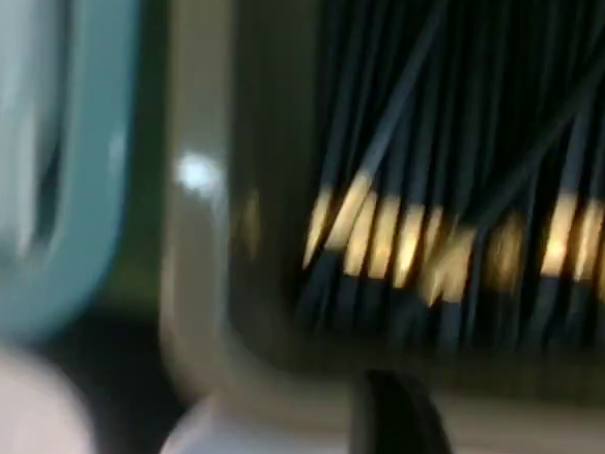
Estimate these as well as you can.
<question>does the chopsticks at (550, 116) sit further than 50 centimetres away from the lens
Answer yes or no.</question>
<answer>no</answer>
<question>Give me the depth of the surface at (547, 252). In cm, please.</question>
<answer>29.7 centimetres</answer>
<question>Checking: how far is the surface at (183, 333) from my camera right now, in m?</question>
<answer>0.212 metres</answer>
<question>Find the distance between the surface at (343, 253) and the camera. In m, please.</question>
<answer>0.295 metres</answer>
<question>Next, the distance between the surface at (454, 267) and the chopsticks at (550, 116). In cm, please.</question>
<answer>5.5 centimetres</answer>
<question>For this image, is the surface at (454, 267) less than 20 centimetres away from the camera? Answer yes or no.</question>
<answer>no</answer>
